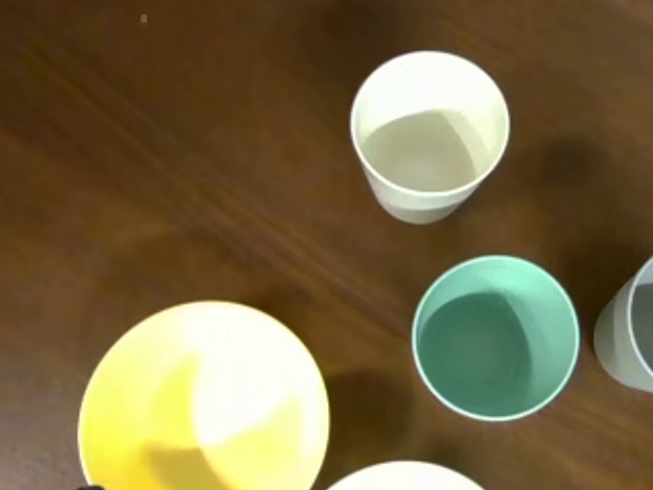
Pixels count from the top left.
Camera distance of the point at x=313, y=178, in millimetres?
around 413 mm

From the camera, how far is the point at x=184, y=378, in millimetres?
around 382 mm

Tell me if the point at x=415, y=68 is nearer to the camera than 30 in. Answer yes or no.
yes

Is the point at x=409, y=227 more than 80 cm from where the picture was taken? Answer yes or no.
no

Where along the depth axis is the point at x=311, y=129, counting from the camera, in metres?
around 0.42 m

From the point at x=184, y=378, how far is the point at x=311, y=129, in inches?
around 7 in

